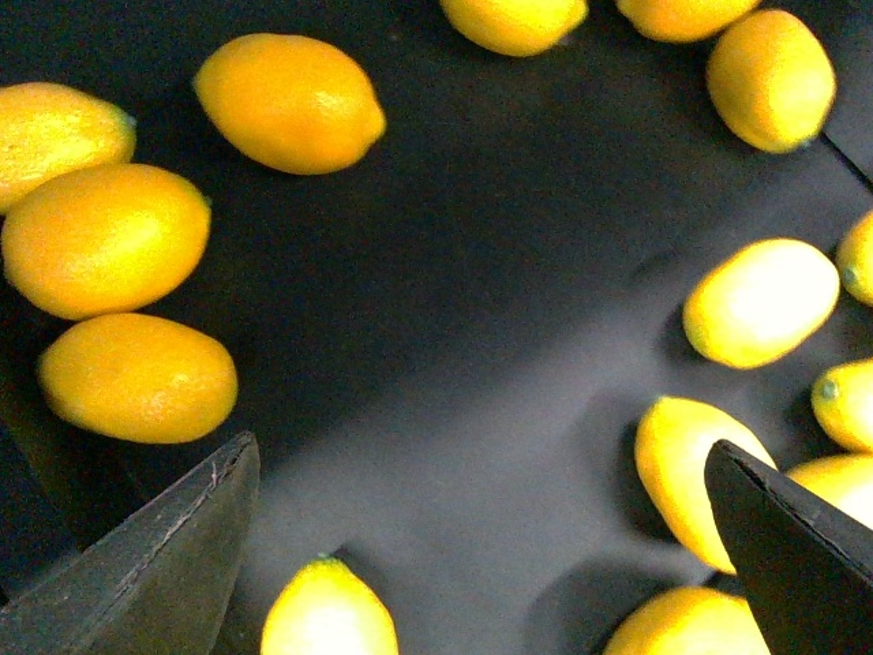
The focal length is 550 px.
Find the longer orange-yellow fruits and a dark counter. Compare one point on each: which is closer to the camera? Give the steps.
Longer orange-yellow fruits: pixel (108, 242), depth ≈ 21.9 cm
Dark counter: pixel (464, 232), depth ≈ 29.9 cm
Depths: 21.9 < 29.9
Answer: longer orange-yellow fruits
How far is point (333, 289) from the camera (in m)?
0.283
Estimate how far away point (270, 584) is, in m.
0.245
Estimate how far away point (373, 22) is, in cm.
32.1
